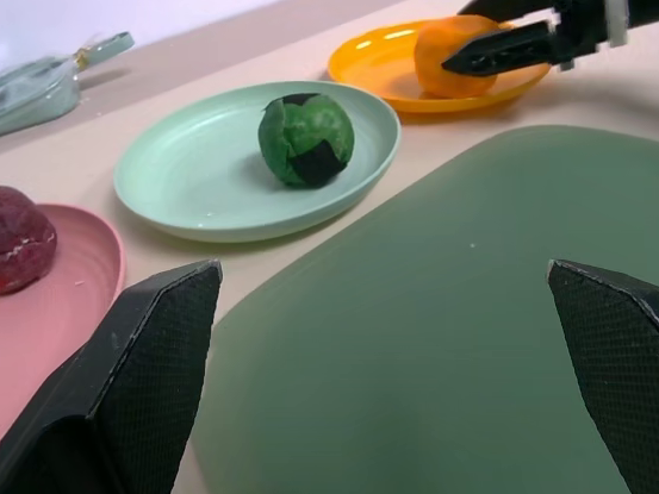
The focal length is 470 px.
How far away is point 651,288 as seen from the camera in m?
0.074

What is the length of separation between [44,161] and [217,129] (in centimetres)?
15.1

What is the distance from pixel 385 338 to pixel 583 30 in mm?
238

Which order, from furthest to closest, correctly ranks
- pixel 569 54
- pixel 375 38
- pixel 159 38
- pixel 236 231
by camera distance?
pixel 159 38
pixel 375 38
pixel 569 54
pixel 236 231

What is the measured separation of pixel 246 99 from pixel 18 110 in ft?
0.811

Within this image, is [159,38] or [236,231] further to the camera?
[159,38]

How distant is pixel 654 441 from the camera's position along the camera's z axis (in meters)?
0.067

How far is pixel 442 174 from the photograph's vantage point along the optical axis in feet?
0.972

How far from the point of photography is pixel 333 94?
368mm

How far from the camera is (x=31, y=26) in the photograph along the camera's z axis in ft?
1.698

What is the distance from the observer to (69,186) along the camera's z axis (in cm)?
35.2

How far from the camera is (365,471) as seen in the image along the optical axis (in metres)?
0.163

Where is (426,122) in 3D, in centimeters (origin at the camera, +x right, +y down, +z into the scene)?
(7.3, -9.5, 35.1)

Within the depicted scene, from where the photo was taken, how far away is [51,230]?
263 millimetres

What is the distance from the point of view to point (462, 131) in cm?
33.3

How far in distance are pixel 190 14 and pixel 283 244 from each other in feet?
1.631

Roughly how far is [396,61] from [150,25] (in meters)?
0.344

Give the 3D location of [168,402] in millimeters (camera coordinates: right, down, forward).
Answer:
(-25, 24, 74)

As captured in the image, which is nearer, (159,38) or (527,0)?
(527,0)

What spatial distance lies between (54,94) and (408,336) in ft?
1.497

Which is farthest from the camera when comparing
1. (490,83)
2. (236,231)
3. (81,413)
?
(490,83)

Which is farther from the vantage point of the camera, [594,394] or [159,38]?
[159,38]

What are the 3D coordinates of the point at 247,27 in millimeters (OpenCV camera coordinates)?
(-109, -291, 616)
